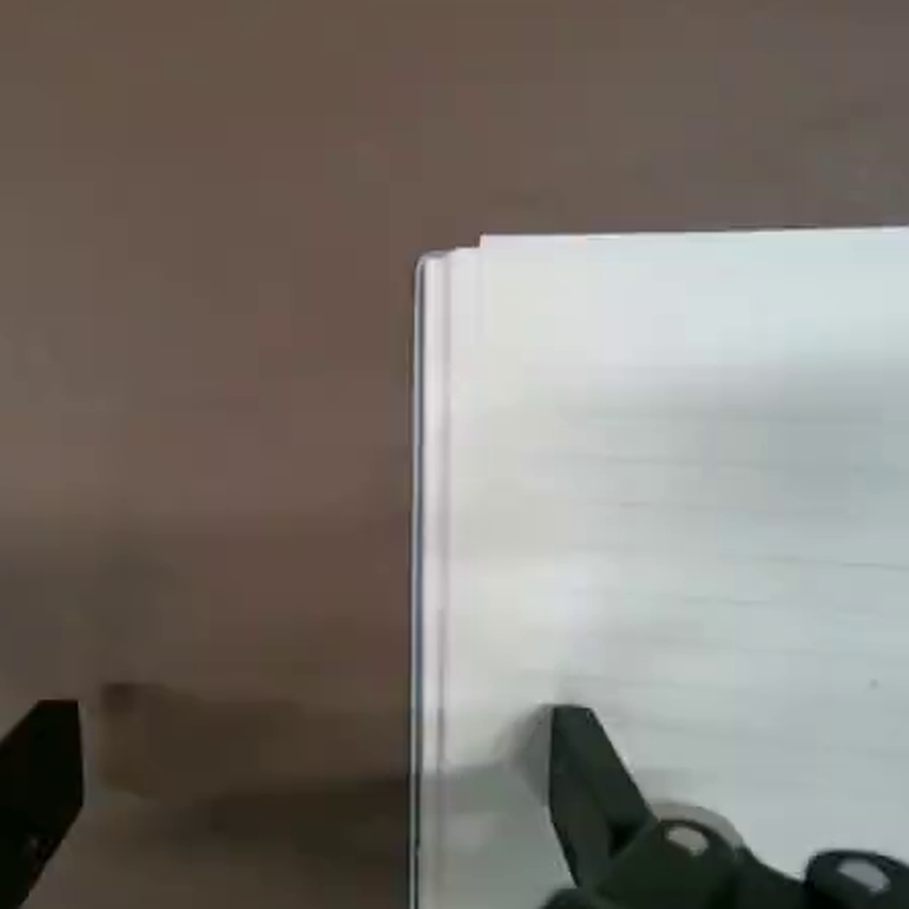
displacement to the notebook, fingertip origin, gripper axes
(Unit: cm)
Right 7.0 cm; up 5.2 cm; back 1.0 cm.
